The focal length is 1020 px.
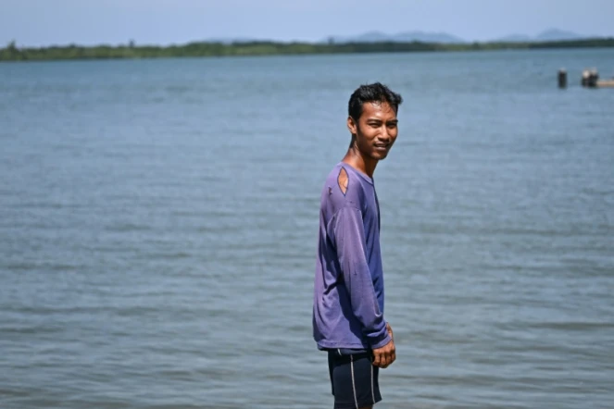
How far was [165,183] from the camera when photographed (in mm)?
22641

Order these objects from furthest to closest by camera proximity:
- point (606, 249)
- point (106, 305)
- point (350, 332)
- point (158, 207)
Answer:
point (158, 207), point (606, 249), point (106, 305), point (350, 332)

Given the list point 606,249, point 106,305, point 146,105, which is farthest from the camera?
point 146,105

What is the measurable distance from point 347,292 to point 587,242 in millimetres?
10195

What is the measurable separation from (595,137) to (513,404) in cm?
2513

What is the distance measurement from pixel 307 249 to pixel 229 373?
220 inches

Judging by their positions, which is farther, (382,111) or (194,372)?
(194,372)

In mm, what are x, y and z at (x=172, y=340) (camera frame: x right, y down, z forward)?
(-1290, 1303, 9828)

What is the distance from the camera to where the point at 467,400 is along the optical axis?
26.2 ft

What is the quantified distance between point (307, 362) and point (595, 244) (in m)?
6.36

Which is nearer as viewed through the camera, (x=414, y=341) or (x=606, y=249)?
(x=414, y=341)

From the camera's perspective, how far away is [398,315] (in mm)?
10492

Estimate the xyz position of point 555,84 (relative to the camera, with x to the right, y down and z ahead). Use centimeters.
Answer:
(1839, -888, 7581)

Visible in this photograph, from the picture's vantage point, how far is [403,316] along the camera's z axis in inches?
410

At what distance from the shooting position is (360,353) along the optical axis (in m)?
4.66

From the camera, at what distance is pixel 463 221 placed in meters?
16.3

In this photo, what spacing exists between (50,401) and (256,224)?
872 cm

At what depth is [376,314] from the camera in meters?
4.54

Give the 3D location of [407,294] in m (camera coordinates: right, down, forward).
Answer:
(1.12, 1.00, 11.36)

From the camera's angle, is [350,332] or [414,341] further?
[414,341]

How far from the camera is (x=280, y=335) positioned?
987 centimetres

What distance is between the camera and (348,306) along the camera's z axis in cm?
465

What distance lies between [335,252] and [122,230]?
12.1 meters
